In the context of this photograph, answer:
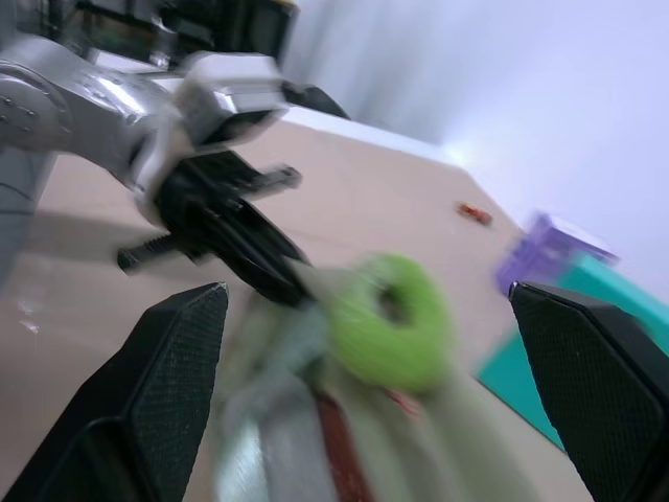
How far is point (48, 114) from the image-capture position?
9.28 inches

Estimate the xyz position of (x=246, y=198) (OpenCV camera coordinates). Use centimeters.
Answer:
(-4.7, -2.9, 23.4)

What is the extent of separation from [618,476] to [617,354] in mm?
19

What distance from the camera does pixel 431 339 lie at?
14.8cm

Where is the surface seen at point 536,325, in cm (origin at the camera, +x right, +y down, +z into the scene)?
(4.6, 1.7, 9.1)

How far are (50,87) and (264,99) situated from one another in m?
0.129

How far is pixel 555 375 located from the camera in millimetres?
83

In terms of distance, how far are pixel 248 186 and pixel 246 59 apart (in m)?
0.070

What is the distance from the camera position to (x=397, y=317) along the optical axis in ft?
0.515

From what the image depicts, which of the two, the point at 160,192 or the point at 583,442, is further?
the point at 160,192

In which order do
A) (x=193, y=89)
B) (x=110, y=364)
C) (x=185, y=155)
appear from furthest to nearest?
(x=185, y=155) > (x=193, y=89) > (x=110, y=364)

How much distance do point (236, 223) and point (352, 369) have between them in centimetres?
10.5

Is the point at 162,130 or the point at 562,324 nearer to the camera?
the point at 562,324

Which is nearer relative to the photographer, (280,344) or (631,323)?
(631,323)

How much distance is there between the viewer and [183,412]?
0.241 ft

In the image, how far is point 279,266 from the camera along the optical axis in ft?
0.681

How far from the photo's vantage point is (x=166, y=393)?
0.067 meters

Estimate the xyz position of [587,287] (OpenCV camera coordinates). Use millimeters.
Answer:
(215, 30, 343)

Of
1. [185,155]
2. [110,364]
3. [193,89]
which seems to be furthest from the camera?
[185,155]

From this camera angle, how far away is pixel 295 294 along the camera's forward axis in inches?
8.02

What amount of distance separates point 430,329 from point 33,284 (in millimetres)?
308

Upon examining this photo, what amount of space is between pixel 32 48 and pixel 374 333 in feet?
0.816

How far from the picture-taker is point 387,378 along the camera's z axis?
146 mm
